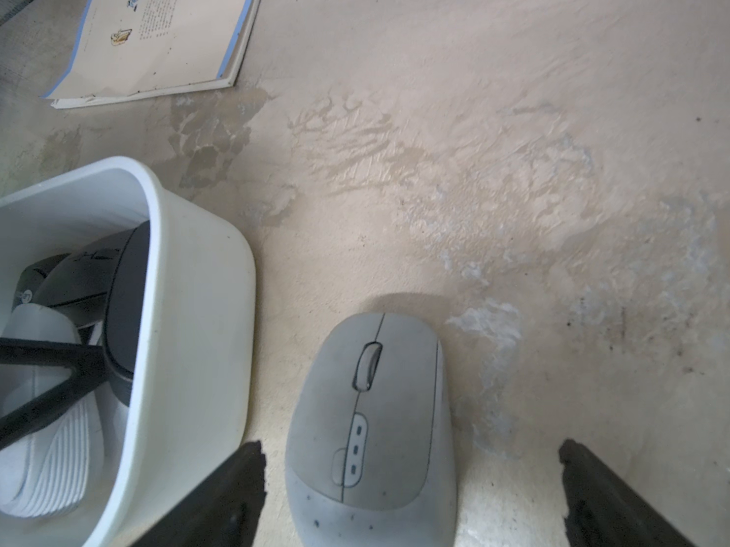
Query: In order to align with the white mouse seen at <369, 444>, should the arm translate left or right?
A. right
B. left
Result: B.
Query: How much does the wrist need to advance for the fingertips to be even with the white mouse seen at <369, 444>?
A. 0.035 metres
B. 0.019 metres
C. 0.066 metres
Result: B.
